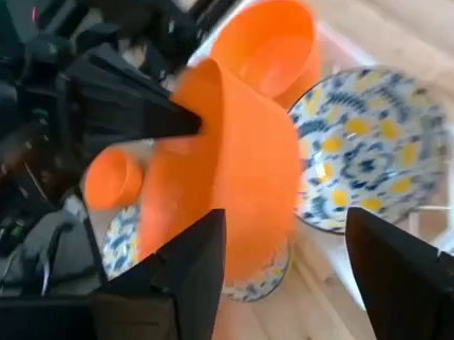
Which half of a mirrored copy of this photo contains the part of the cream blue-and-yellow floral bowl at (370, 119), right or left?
left
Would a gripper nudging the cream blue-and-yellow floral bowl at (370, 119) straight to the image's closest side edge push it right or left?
right
